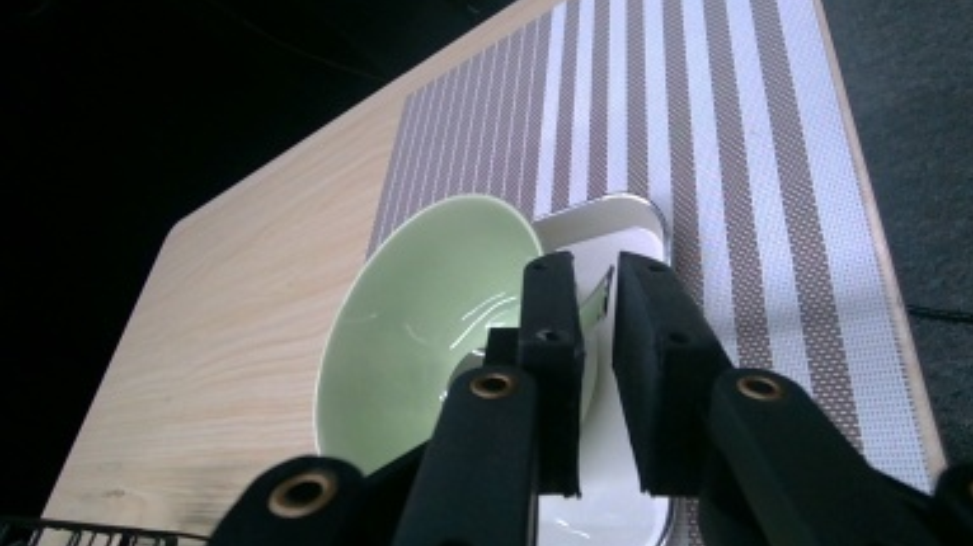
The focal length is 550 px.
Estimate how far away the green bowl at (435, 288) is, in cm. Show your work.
Real size ≈ 5.9 cm
Opposite edges: (355, 282), (457, 361)
Size in the image = sqrt((457 - 355)^2 + (361 - 282)^2) = 129 px
Depth = focal length * real size / size in the image = 550 * 5.9 / 129 = 25.2 cm
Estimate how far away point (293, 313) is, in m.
0.421
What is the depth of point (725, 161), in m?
0.236
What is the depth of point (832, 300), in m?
0.186
